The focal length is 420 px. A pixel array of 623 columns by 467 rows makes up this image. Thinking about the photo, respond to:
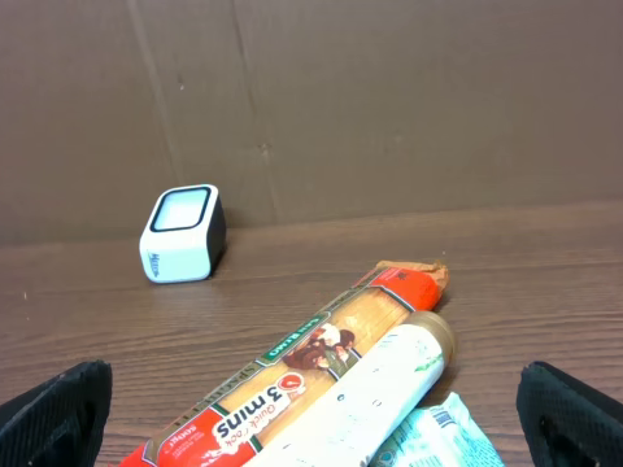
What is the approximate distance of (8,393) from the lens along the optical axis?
394 millimetres

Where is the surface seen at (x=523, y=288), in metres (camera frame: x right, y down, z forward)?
(0.210, 0.055, 0.415)

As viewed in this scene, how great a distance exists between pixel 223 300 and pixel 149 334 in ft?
0.28

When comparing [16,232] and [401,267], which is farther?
[16,232]

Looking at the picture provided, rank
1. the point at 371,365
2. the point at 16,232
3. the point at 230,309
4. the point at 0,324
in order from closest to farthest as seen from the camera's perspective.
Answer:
the point at 371,365, the point at 230,309, the point at 0,324, the point at 16,232

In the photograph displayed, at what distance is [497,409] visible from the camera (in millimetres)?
296

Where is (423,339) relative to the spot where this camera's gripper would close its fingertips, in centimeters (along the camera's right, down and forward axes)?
(8.1, 4.2, 20.9)

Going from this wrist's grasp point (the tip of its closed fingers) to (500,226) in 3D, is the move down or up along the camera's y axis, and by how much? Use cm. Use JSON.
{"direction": "up", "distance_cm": 4.4}

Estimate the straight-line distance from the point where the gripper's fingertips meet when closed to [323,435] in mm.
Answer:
172

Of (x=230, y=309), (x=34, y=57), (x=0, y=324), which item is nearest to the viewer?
(x=230, y=309)

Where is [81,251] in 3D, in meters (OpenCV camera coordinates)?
(-0.380, 0.029, 0.692)

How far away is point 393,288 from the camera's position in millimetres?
391

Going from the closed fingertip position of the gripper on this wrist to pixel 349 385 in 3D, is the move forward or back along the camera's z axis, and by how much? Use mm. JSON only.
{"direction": "forward", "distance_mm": 182}

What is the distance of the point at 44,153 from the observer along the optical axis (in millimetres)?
694

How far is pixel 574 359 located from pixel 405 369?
14.8 cm

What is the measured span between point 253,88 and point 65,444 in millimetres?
566

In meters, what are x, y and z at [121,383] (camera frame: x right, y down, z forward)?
(-0.173, 0.137, 0.382)

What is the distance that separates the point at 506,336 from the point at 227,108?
0.47 m

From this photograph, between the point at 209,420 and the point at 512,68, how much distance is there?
1.705 feet

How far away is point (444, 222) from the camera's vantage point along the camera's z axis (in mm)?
578

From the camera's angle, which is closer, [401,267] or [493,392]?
[493,392]

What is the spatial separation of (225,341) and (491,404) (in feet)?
0.80

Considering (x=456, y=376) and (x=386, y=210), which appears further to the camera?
(x=386, y=210)

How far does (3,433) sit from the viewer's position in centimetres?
6.4

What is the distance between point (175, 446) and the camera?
26.1 cm

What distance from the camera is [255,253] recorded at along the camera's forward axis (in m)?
0.58

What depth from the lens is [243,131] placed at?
0.62 m
